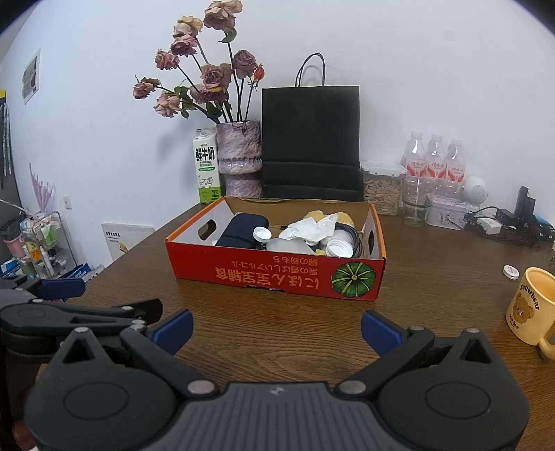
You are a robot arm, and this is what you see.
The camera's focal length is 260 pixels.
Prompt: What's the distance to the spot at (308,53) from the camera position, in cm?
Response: I'd estimate 56.5 cm.

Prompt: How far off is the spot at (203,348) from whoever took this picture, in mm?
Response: Somewhere near 284 mm.

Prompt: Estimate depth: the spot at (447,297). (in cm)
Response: Somewhere near 33.3 cm.

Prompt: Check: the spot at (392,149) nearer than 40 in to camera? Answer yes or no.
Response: yes

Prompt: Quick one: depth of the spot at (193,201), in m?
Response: About 0.919 m.

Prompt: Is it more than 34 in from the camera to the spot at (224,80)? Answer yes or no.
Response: no

